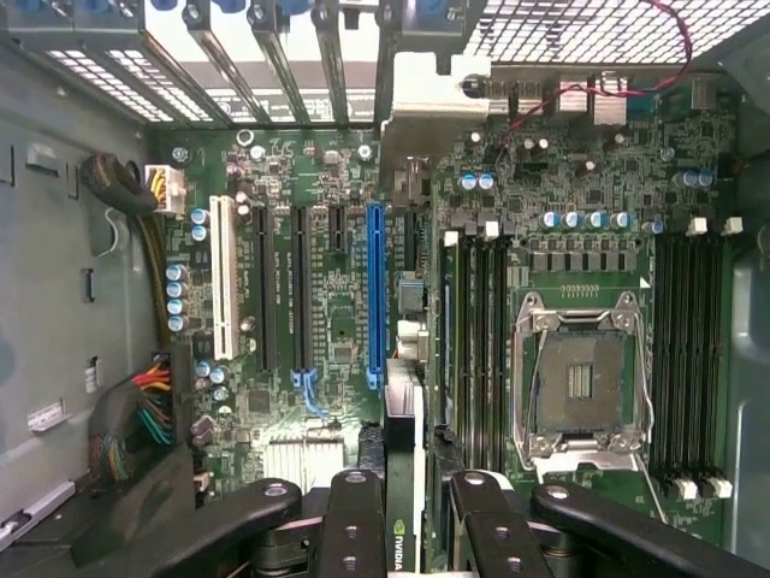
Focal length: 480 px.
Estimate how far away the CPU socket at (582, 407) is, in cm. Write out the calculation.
True size: about 8.7 cm
Edges: (582, 308), (582, 463)
Apparent size = 463 - 308 = 155 px
Distance = focal length * true size / apparent size = 480 * 8.7 / 155 = 26.9 cm
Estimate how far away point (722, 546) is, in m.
0.28
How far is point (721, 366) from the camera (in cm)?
27.3
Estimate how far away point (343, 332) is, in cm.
26.4
